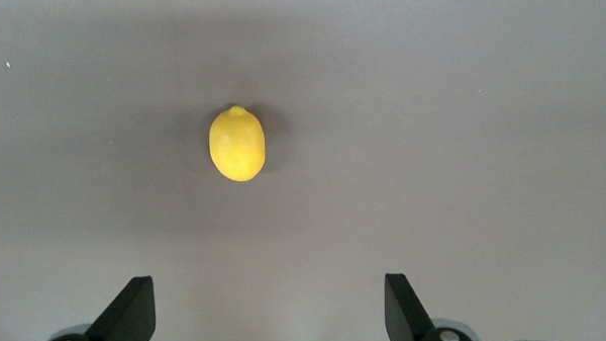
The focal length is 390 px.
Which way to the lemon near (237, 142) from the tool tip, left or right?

left

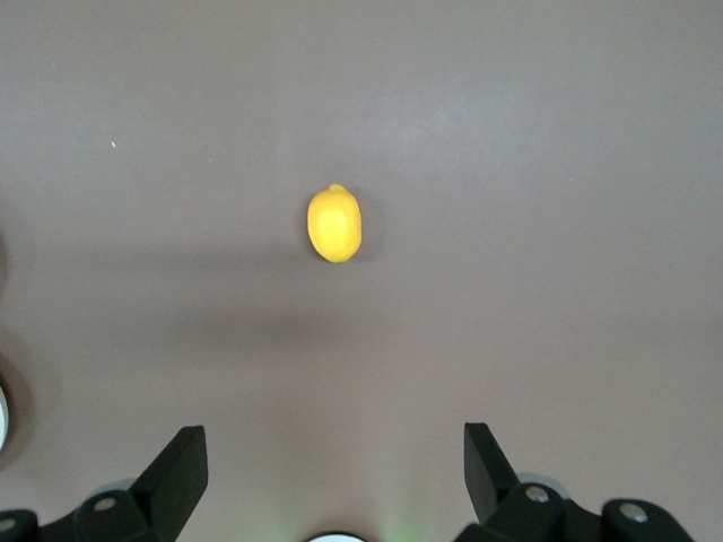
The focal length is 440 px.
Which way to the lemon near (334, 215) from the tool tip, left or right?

left

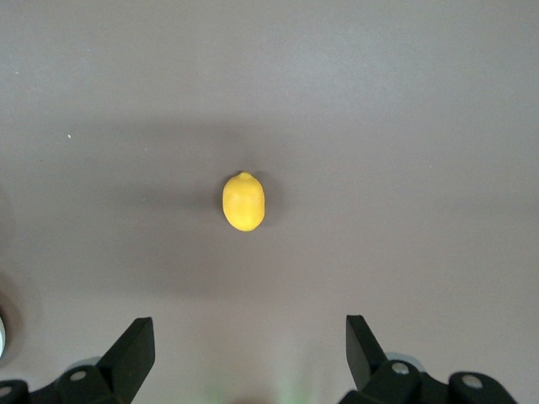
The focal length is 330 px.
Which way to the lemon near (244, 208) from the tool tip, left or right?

left

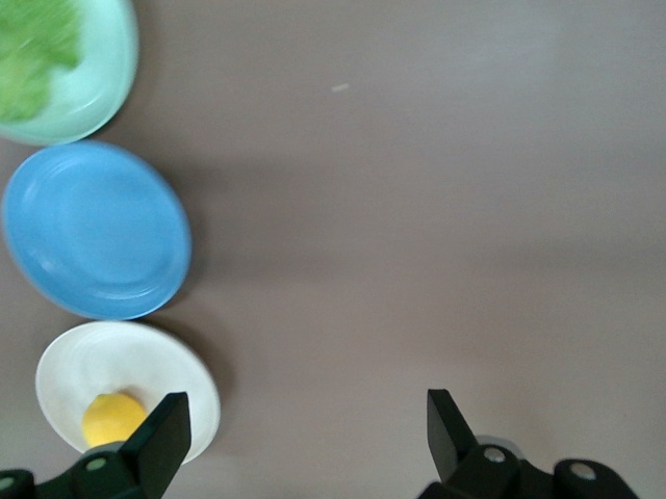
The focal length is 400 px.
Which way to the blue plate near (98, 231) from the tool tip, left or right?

left

